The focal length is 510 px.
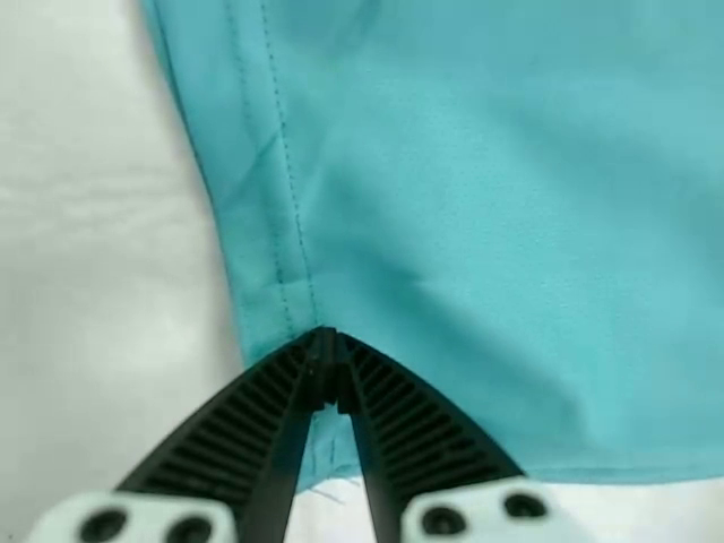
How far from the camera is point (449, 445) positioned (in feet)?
0.286

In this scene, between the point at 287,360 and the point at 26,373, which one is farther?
the point at 26,373

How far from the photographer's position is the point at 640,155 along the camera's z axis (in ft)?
0.391

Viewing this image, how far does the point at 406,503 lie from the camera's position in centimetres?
7.6

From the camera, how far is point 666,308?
0.435 ft

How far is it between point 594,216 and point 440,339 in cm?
4.9

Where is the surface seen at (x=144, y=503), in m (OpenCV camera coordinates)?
(-0.031, 0.033, 0.072)

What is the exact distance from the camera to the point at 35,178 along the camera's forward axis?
0.419 ft

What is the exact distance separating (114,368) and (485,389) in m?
0.104

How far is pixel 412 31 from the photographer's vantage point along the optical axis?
0.361ft

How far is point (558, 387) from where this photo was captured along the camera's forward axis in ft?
0.452

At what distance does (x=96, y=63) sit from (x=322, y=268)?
0.071 metres

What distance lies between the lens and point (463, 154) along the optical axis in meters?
0.120

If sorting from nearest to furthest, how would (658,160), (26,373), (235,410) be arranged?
(235,410) < (658,160) < (26,373)

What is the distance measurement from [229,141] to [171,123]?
0.054 ft

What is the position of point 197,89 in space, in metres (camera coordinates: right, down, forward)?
(-0.037, -0.041, 0.114)

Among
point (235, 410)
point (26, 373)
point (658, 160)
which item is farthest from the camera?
point (26, 373)

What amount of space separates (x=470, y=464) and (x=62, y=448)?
0.131 m

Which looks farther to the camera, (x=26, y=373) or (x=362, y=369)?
(x=26, y=373)

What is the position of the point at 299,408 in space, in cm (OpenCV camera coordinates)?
(-1.3, 2.8, 10.3)

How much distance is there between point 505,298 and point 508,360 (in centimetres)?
1.7

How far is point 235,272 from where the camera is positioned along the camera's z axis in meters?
0.130

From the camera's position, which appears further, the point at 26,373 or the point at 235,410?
the point at 26,373
